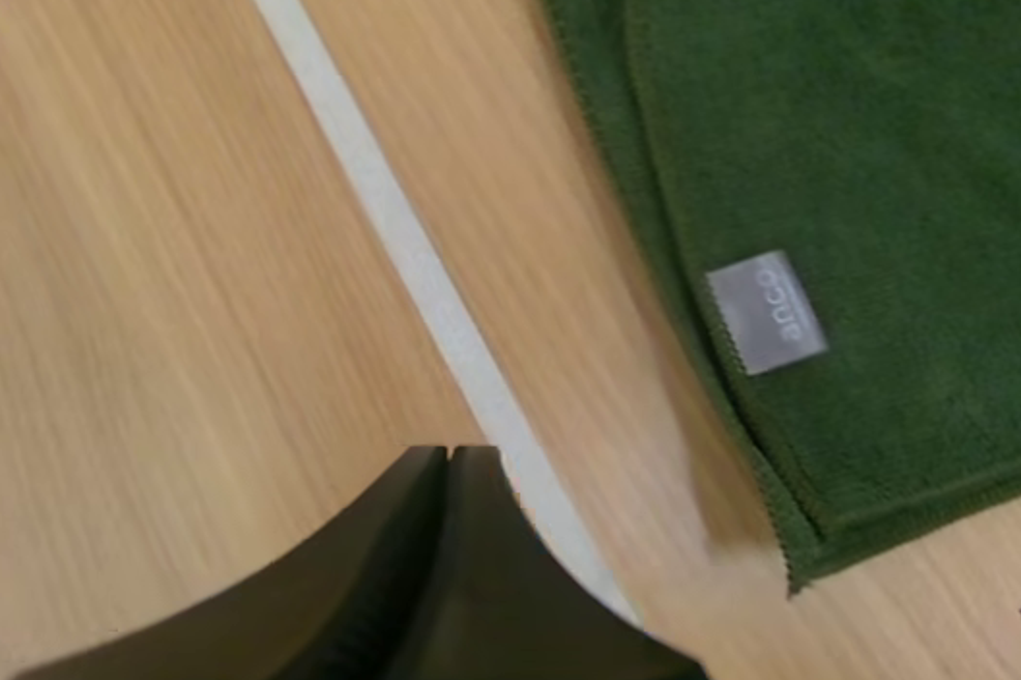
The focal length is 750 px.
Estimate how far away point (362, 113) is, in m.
0.222
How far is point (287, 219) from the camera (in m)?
0.214
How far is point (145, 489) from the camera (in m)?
0.199
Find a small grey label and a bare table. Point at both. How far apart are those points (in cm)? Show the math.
Small grey label: at (766, 313), depth ≈ 21.4 cm
Bare table: at (93, 215), depth ≈ 20.9 cm
Offset across the image ≈ 19.2 cm
Depth offset = 21.4 − 20.9 = 0.5 cm
Distance = √(offset across the image² + depth offset²) = √(19.2² + 0.5²) = 19.2 cm
